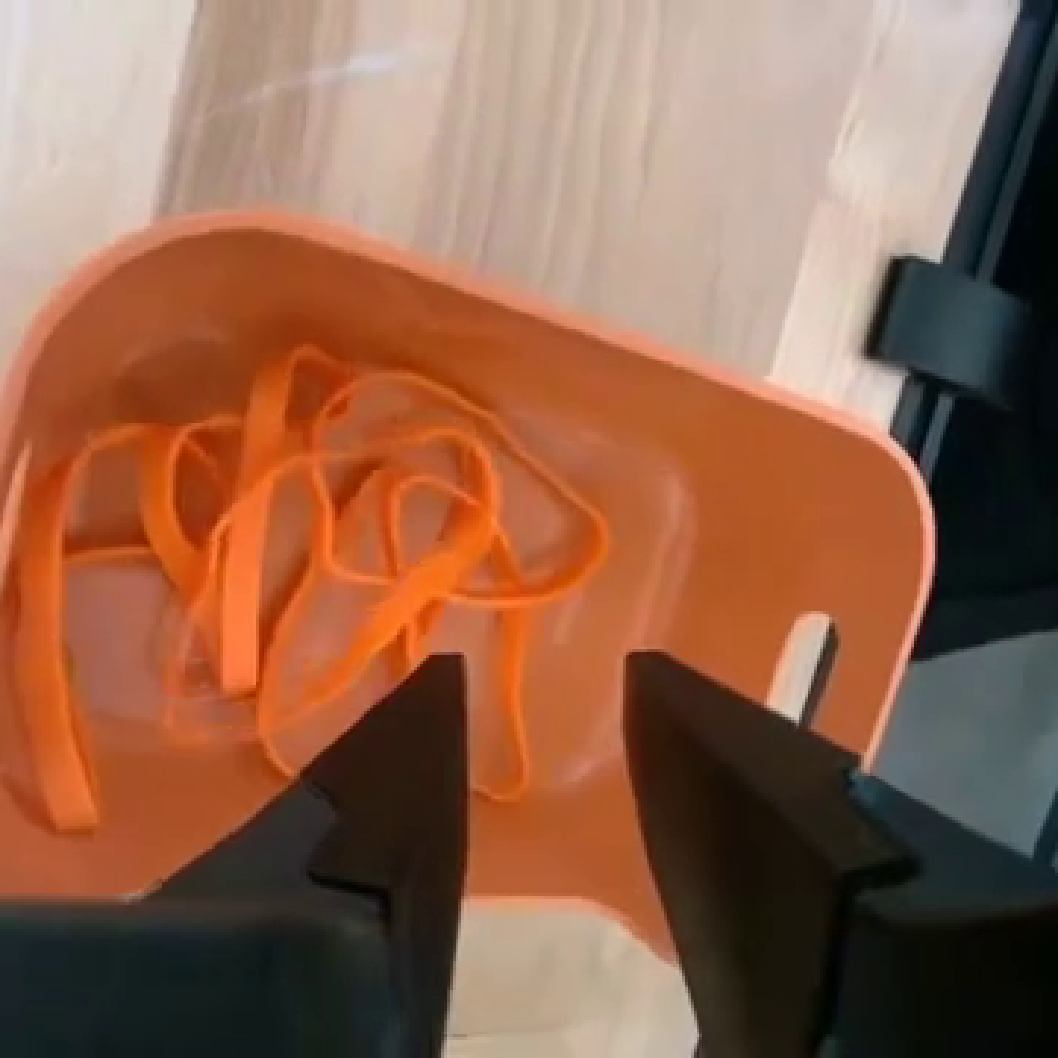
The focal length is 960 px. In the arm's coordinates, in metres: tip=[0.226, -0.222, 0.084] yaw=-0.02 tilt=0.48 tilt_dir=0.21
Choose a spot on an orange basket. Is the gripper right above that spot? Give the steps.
Orange basket: pixel (742, 468)
Where the gripper would land: (307, 545)
Error right in the picture ≈ 0.082 m
Error up in the picture ≈ 0.013 m
Picture right, in the arm's axes = (cos(yaw), sin(yaw)) = (cos(-0.02), sin(-0.02)) = (1.000, -0.020)
Picture up, in the arm's axes = (-sin(yaw), cos(yaw)) = (0.020, 1.000)
Move = error right × picture right + error up × picture up = 0.082 × (1.000, -0.020) + 0.013 × (0.020, 1.000) = (0.082, 0.011) m
Target = tip + move = (0.226, -0.222) + (0.082, 0.011) = (0.308, -0.211) m
Distance to move = √(0.082² + 0.011²) = 0.083 m
Lined up (within 0.02 m)? 0.083 ≥ 0.02, so no
